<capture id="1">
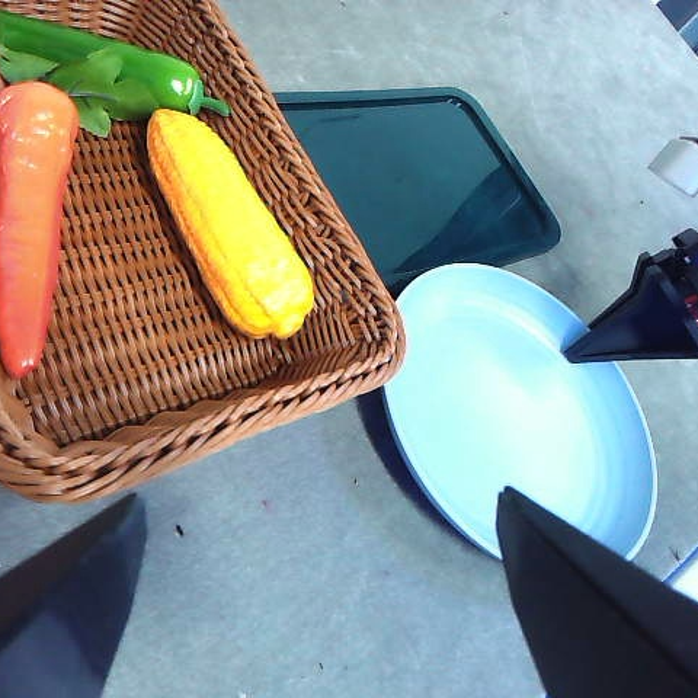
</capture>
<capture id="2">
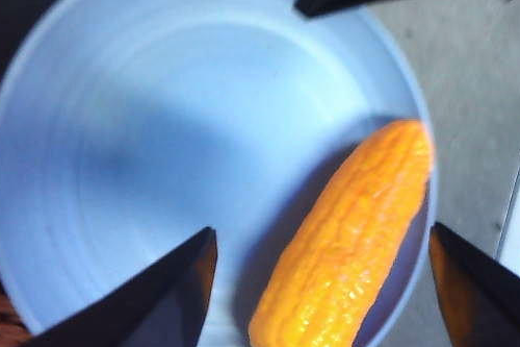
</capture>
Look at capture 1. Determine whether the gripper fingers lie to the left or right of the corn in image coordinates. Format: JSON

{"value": "right"}

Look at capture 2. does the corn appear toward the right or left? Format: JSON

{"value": "right"}

